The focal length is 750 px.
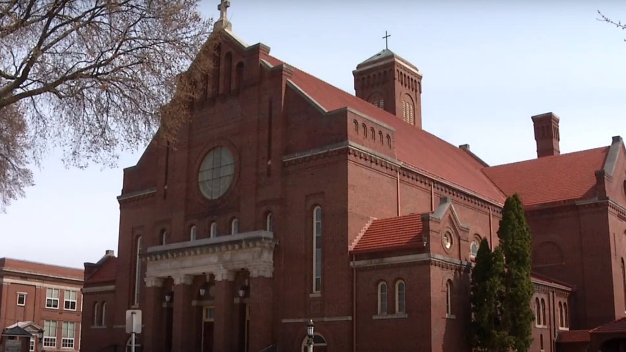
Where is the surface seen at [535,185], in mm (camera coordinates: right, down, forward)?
(15271, 663, 51683)

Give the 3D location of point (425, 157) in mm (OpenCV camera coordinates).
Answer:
(6494, -1052, 43499)

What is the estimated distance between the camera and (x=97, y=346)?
45.8 meters

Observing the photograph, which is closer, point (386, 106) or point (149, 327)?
point (149, 327)

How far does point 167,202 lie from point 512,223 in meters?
18.9

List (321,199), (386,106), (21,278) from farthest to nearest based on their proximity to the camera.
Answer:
(21,278) > (386,106) > (321,199)

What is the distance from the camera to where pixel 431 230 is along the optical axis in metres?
32.0

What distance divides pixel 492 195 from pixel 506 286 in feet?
49.6

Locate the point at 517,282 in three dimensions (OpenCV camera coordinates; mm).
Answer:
(9288, 4820, 34058)

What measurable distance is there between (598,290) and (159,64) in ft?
109

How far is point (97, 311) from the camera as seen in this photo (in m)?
47.5

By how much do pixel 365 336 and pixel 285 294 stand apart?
477 centimetres

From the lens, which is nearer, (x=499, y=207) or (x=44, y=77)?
(x=44, y=77)

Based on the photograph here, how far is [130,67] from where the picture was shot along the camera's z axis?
857 inches

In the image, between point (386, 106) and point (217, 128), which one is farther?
point (386, 106)

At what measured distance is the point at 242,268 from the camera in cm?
3580

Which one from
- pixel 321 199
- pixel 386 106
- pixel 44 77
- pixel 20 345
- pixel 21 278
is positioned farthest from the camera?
pixel 21 278

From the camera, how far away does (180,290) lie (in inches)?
1506

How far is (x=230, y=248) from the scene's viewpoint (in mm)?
36039

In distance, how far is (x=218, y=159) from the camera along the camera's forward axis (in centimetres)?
4020

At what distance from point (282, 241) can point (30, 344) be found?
21.0 m

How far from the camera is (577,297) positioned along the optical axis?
150 ft

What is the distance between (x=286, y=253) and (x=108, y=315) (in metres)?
16.4
